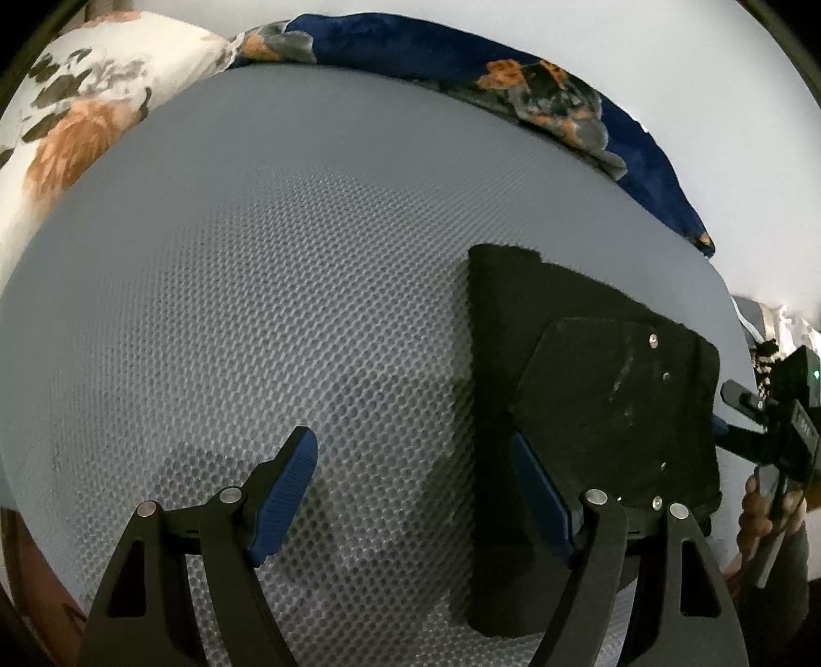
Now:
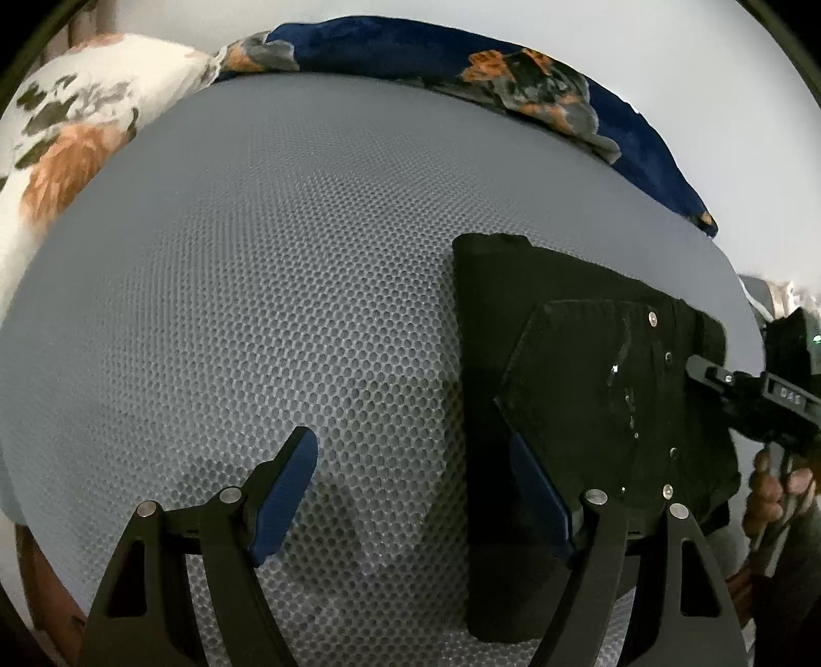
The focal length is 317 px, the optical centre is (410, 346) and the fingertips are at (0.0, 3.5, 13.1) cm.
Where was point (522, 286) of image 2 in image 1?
[533, 299]
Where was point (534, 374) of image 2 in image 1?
[543, 385]
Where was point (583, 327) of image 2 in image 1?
[590, 344]
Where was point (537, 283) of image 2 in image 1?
[548, 298]
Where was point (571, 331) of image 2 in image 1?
[579, 347]
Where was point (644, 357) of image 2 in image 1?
[644, 376]
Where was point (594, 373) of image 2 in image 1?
[597, 388]
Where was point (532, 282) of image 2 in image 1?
[543, 297]
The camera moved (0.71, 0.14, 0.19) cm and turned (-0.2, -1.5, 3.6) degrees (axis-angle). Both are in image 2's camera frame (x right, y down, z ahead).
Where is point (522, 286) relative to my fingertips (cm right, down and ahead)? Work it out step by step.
In image 1: (533, 299)
Lens distortion: too large to triangulate
Depth by eye ≈ 16.6 cm
Right of the camera ≈ 6.2 cm
Down from the camera ≈ -3.4 cm
Offset = (right, down, depth) − fingertips = (6.2, -3.4, 16.6) − (0.0, 3.5, 13.1) = (6.2, -6.9, 3.5) cm
Would closing now pinch that exact spot? no
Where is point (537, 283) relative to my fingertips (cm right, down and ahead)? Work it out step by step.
In image 1: (548, 298)
Lens distortion: too large to triangulate
Depth by eye ≈ 16.7 cm
Right of the camera ≈ 7.2 cm
Down from the camera ≈ -3.6 cm
Offset = (right, down, depth) − fingertips = (7.2, -3.6, 16.7) − (0.0, 3.5, 13.1) = (7.2, -7.1, 3.6) cm
Would closing now pinch that exact spot? no
